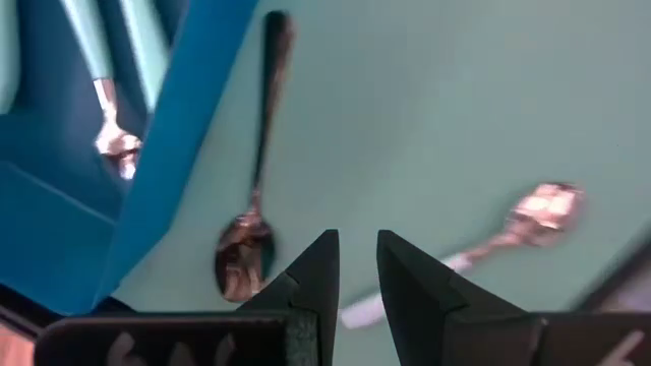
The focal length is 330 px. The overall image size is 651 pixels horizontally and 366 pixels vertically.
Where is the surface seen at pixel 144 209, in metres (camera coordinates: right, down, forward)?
(-0.098, 0.013, 0.175)

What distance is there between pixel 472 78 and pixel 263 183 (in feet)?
0.427

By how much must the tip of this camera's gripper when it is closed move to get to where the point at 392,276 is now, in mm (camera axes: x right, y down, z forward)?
(6, 4, -25)

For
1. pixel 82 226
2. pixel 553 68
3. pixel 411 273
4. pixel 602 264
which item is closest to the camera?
pixel 411 273

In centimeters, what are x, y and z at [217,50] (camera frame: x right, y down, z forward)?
(-5.4, -6.6, 15.9)

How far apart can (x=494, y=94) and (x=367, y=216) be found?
94 mm

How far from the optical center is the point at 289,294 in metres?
0.064

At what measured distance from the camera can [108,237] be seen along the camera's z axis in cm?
22.2

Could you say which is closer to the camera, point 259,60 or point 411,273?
point 411,273

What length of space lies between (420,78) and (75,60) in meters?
0.206

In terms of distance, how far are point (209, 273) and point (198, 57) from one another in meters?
0.148

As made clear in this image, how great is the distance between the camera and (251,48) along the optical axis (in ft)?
0.591

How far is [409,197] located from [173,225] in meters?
0.158

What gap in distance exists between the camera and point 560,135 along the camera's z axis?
168 mm

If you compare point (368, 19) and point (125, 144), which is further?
point (125, 144)

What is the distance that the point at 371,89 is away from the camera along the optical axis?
176 mm

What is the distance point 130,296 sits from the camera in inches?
9.88

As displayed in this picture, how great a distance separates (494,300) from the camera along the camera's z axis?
2.44 inches

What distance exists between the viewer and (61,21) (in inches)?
7.61

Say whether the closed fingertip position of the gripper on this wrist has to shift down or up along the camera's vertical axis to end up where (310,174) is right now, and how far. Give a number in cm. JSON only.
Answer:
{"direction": "up", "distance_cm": 2.6}

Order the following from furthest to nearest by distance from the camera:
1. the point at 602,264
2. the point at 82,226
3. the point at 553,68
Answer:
the point at 82,226 → the point at 602,264 → the point at 553,68

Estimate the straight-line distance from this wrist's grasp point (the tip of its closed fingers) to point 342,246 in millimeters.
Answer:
97

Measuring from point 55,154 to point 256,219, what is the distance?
14.7cm

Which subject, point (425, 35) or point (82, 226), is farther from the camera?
point (82, 226)

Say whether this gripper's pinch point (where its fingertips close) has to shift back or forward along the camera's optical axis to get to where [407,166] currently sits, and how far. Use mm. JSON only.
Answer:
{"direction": "forward", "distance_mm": 75}

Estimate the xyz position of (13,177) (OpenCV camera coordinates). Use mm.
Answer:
(-219, -6, 227)

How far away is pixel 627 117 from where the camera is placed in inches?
6.33
